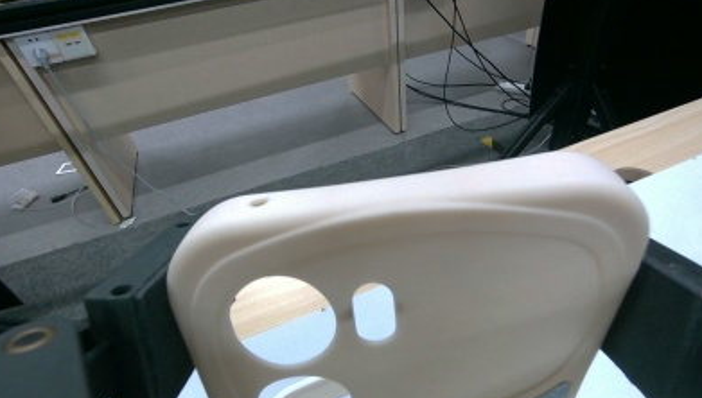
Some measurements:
I want to know how far the surface at (670, 379) is from the camera.
A: 0.07 m B: 0.14 m
Answer: A
Need depth of the surface at (397, 187) from the camera.
A: 0.32 m B: 0.07 m C: 0.11 m D: 0.19 m
Answer: B
How far off is the surface at (69, 178) from whoever took this picture?
A: 1.24 m B: 1.80 m
Answer: B
Kindly provide the distance between the surface at (561, 45) and the surface at (200, 52).
A: 1.72 m B: 1.18 m C: 3.68 m D: 2.52 m
Answer: B
Estimate the distance from the camera to the surface at (200, 52).
A: 1.31 m B: 2.22 m
Answer: A
